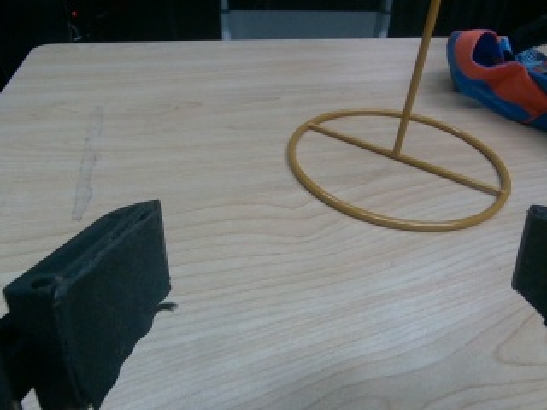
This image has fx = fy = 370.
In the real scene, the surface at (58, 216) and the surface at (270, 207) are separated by twelve centimetres, point to point.
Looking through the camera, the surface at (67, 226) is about twenty-one centimetres away.
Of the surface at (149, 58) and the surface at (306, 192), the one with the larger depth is the surface at (149, 58).
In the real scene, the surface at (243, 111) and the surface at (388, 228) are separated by eighteen centimetres, point to point.
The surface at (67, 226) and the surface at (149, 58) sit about twenty-eight centimetres from each other.
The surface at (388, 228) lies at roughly twenty-one centimetres from the camera.
